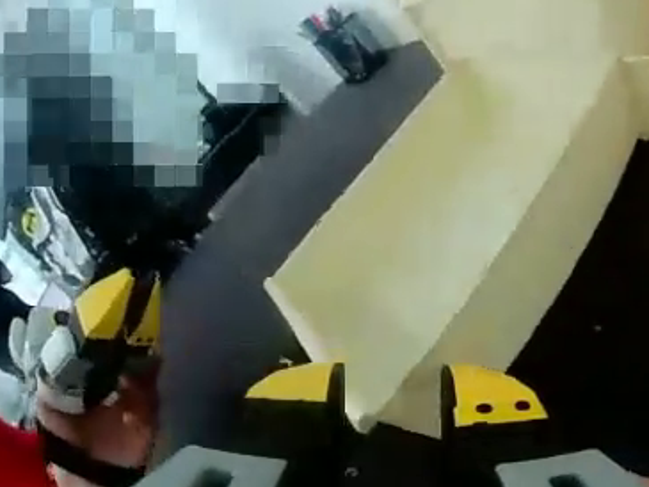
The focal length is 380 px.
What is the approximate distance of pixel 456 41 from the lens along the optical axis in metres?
0.198

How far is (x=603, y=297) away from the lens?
12.6 centimetres

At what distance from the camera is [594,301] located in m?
0.129

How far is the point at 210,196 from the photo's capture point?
4.173 feet

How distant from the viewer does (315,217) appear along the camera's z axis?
1.231 feet

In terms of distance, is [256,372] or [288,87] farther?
[288,87]

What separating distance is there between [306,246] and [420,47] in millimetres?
430

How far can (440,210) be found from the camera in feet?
0.752

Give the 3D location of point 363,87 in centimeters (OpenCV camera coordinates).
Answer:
(5.7, -24.4, 55.2)

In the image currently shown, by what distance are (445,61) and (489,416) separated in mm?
224

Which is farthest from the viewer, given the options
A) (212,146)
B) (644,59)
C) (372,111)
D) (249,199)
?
(212,146)

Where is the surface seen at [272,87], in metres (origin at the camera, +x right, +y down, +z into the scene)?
(-0.205, -0.557, 1.283)

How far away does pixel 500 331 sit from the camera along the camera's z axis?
134mm

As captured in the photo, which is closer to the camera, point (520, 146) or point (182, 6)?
point (520, 146)

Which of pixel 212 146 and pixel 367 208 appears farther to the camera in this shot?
pixel 212 146

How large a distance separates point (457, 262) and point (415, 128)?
9.0 cm

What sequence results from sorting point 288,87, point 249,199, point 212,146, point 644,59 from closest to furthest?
point 644,59 → point 249,199 → point 288,87 → point 212,146

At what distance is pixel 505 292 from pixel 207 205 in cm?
124.7

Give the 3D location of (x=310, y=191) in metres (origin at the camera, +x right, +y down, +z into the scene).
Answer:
(-0.017, -0.060, 0.428)

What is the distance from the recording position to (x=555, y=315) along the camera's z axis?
0.141 m

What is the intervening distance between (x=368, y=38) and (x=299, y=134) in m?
0.201

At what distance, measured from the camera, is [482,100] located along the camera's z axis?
230 mm

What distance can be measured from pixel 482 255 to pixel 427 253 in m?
0.037
